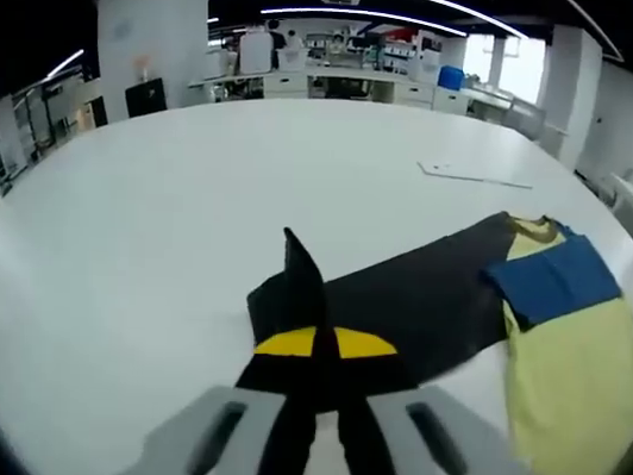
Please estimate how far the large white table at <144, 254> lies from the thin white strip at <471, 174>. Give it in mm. Somewhere around 561 mm.
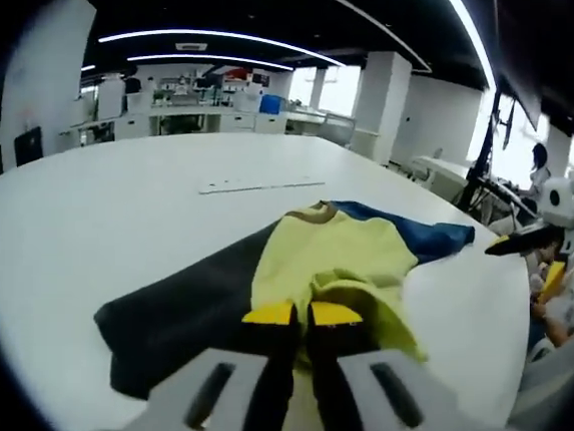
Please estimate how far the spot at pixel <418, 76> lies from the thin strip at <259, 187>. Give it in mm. Somewhere around 5319 mm.
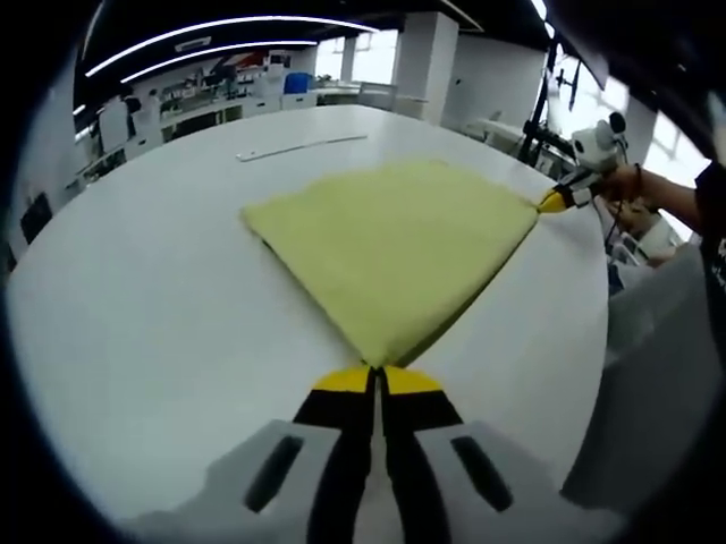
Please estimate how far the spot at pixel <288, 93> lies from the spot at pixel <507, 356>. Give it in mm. Somewhere around 2733 mm.
